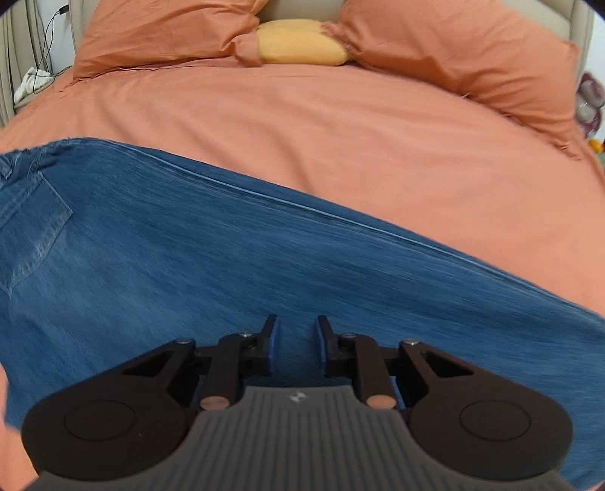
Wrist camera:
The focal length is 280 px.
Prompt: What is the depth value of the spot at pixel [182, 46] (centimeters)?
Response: 46.0 centimeters

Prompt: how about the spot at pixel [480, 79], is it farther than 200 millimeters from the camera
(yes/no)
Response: yes

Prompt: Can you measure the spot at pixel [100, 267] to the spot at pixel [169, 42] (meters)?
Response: 0.588 meters

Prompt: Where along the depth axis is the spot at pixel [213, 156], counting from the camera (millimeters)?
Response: 258 millimeters

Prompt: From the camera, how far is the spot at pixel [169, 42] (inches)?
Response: 17.8 inches

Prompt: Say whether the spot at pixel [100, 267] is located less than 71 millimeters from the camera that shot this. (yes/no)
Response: no

